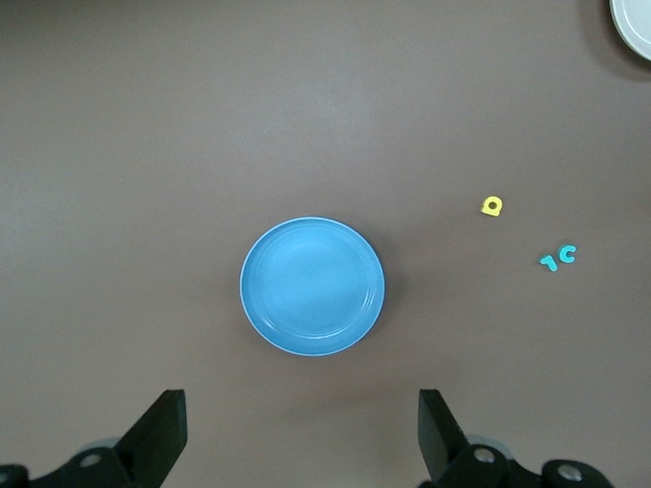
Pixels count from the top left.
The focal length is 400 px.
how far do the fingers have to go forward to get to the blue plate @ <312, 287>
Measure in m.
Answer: 0.395
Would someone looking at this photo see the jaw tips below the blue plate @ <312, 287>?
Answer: yes
